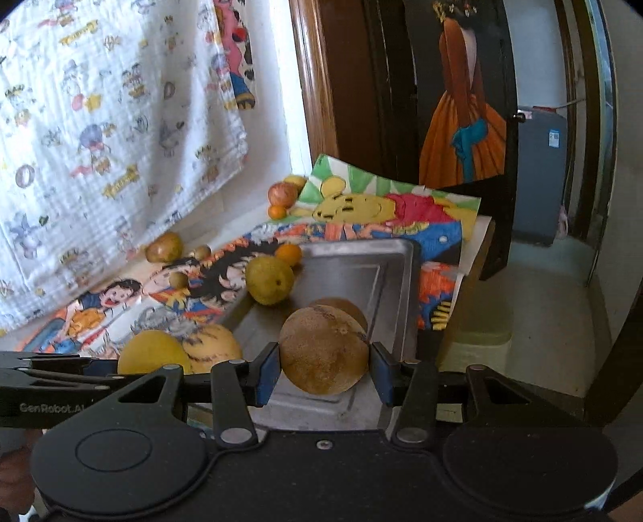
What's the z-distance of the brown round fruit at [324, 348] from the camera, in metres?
Roughly 0.13 metres.
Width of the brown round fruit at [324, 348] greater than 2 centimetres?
yep
